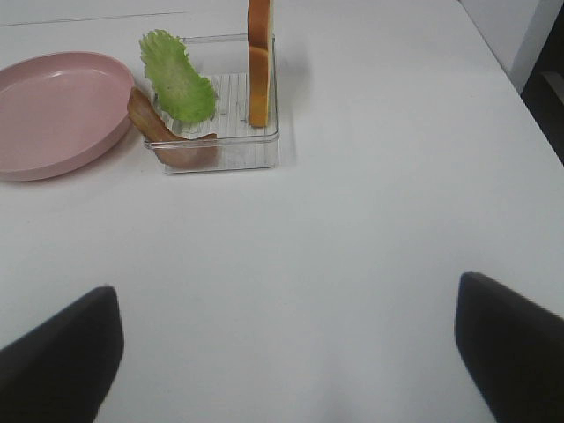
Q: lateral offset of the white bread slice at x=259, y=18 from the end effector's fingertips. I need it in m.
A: left 0.013
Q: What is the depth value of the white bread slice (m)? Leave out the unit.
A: 0.396
